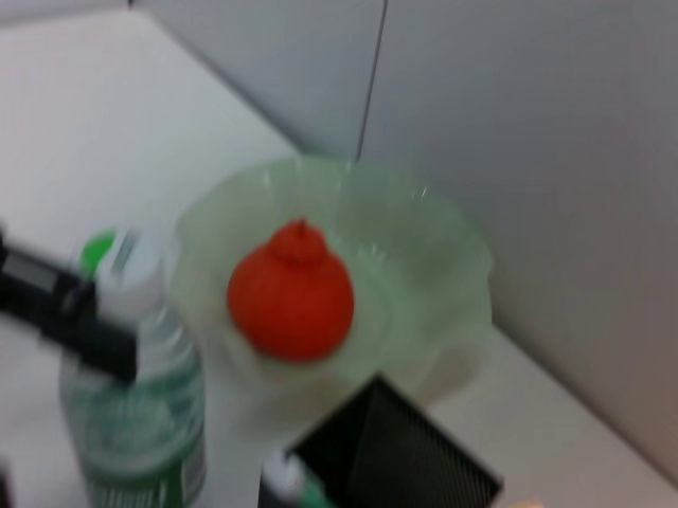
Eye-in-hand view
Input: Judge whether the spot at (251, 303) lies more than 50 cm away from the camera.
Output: No
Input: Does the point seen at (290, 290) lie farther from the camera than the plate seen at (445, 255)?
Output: No
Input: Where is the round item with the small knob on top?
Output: In the pale green bowl
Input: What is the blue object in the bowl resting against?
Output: The object in the bowl is red, not blue, and it rests against the inside of the bowl.
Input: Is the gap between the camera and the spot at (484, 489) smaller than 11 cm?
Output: No
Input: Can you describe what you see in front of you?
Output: A pale green bowl with a wavy rim sits on a white surface, holding a rounded red object with a small knob on top. A clear bottle with a green label stands on the left, behind a dark bar-like part, and a black ridged object is at the bottom. A plain grey panel rises behind the bowl, and the picture is somewhat blurry.
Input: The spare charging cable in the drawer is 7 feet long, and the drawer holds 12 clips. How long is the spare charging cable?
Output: 7 feet
